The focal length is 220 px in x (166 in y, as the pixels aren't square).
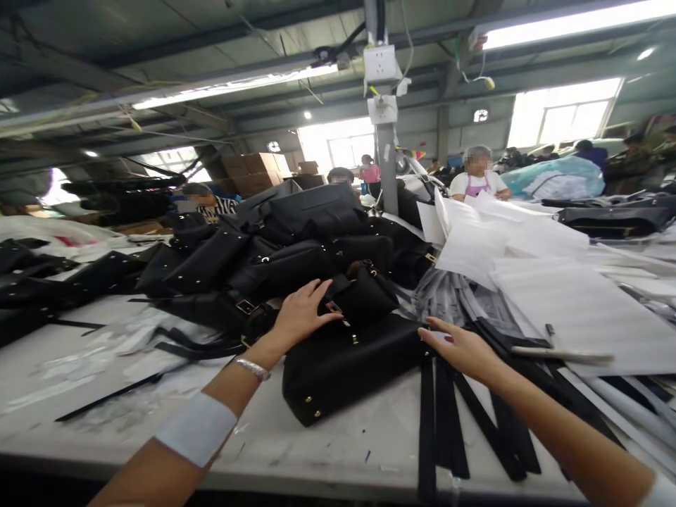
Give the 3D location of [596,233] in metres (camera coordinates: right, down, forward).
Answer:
(1.049, -0.110, 0.763)

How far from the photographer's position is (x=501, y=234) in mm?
655

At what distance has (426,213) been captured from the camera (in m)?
0.687

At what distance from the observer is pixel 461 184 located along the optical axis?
160.6cm

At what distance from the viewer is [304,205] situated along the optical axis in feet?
2.212

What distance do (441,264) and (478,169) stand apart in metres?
1.545

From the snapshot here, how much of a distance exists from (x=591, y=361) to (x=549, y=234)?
0.532 meters

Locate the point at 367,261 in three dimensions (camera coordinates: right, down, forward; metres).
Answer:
(0.071, 0.026, 0.506)

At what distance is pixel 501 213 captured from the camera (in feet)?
2.471

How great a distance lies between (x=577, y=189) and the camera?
4.601 feet

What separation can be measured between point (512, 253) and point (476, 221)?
7.20 inches

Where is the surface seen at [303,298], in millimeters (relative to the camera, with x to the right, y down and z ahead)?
(-62, 115, 428)

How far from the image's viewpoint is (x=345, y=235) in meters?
0.665

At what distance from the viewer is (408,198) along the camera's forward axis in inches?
33.70

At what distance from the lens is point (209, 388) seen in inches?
11.39

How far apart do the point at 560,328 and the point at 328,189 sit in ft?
2.446
